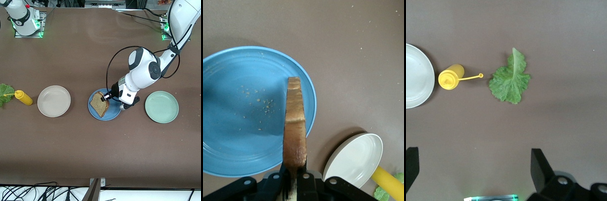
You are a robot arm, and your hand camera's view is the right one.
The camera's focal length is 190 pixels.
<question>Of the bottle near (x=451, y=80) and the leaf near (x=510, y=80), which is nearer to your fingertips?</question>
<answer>bottle</answer>
